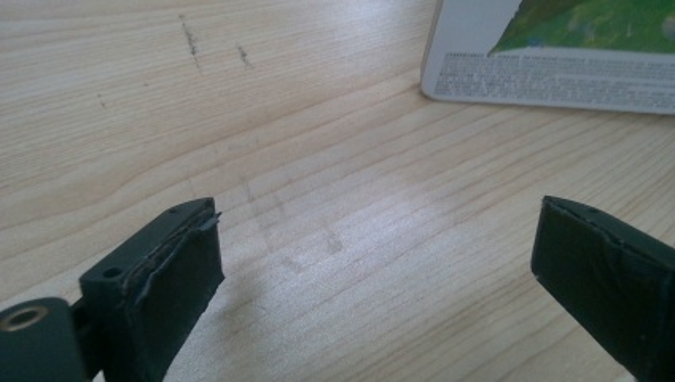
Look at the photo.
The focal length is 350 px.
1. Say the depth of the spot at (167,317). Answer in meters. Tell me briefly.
Roughly 0.069 m from the viewpoint.
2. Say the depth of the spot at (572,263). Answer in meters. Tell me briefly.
Roughly 0.074 m from the viewpoint.
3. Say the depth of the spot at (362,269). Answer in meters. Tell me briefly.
Roughly 0.121 m from the viewpoint.
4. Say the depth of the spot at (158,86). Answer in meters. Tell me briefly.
Roughly 0.151 m from the viewpoint.
